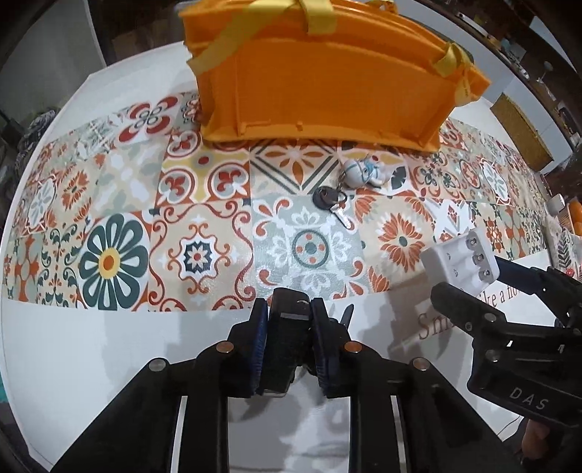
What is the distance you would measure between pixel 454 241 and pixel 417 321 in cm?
8.1

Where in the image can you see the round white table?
[89,365]

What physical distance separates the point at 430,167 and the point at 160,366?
0.32 metres

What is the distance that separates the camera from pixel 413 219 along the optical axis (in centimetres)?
20.9

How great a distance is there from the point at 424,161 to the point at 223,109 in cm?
24.4

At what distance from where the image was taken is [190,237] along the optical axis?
17.5 centimetres

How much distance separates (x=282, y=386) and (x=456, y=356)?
192 mm

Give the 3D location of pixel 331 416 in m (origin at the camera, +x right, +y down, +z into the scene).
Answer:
(0.033, 0.141, 0.134)

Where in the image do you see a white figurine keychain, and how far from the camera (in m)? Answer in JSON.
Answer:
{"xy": [349, 181], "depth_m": 0.197}

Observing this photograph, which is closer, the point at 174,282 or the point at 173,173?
the point at 174,282

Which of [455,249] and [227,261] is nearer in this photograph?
[455,249]

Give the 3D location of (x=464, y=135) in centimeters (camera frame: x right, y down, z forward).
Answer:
(33.3, -20.1, 30.7)

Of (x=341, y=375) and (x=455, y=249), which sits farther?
(x=455, y=249)

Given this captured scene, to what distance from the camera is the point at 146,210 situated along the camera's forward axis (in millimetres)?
180

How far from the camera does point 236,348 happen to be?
0.07 m

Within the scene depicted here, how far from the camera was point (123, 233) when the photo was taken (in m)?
0.17

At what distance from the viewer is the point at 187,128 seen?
0.22 metres

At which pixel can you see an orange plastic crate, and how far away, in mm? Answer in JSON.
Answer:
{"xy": [320, 83], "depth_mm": 163}

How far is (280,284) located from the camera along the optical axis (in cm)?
17.0

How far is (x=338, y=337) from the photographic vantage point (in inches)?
3.25
